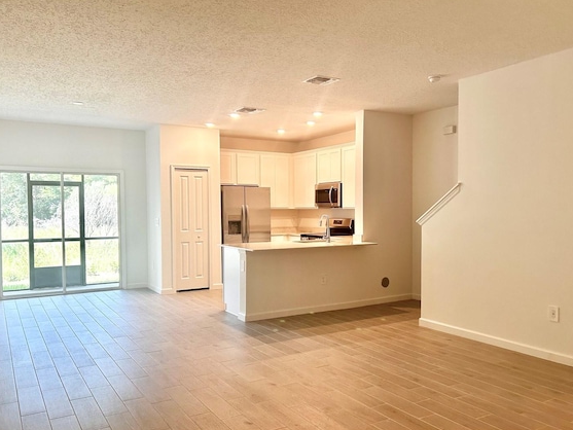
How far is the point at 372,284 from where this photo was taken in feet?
21.5

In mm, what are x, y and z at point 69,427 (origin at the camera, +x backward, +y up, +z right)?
(-2882, -1268, -1294)

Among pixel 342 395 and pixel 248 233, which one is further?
pixel 248 233

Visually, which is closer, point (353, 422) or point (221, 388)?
point (353, 422)

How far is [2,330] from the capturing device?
5277 millimetres

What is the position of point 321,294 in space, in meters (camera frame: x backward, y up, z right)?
(-6.12, -1.02, 0.45)

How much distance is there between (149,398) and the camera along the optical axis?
3321 mm

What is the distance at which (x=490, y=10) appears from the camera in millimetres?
3111

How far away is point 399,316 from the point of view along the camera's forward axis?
5.80m

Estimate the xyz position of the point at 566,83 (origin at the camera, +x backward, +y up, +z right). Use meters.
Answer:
(-3.90, 1.08, 2.31)

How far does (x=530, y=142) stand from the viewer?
13.7ft

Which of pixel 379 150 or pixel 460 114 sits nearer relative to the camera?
pixel 460 114

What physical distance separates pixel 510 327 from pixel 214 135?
17.6 feet

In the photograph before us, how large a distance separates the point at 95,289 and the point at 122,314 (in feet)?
6.51

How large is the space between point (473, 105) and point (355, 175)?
226 centimetres

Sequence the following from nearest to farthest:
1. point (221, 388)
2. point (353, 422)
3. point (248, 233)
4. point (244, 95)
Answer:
point (353, 422) → point (221, 388) → point (244, 95) → point (248, 233)

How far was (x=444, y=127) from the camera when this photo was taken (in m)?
6.28

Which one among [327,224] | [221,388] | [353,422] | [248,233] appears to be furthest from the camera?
[248,233]

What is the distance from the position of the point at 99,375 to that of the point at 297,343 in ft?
5.89

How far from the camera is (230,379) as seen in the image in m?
3.69

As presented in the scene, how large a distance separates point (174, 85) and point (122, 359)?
2766mm

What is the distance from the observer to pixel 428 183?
6582 mm

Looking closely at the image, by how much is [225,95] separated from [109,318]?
3.01 m
